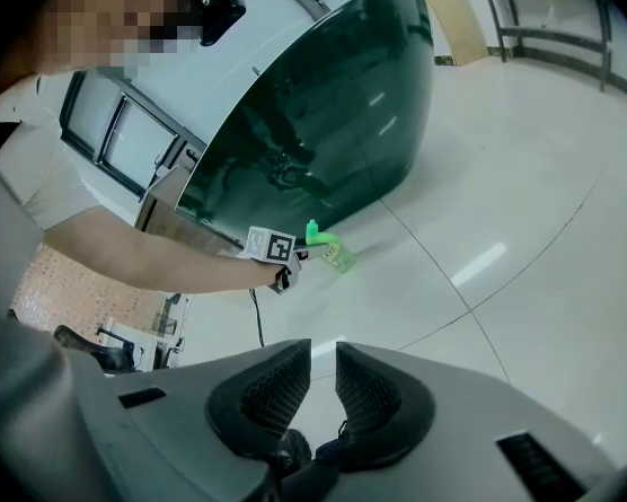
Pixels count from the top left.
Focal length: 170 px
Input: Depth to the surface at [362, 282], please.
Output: The surface at [362, 282] lies at roughly 51 cm from the camera.
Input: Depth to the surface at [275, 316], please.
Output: The surface at [275, 316] lies at roughly 69 cm from the camera.
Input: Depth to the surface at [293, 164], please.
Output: The surface at [293, 164] lies at roughly 44 cm from the camera.
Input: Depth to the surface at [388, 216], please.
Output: The surface at [388, 216] lies at roughly 57 cm from the camera.
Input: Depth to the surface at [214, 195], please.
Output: The surface at [214, 195] lies at roughly 47 cm from the camera.
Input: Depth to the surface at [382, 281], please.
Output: The surface at [382, 281] lies at roughly 47 cm from the camera.
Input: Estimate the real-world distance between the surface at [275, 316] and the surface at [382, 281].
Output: Measured point to point, the surface at [275, 316] and the surface at [382, 281] are 46 cm apart.
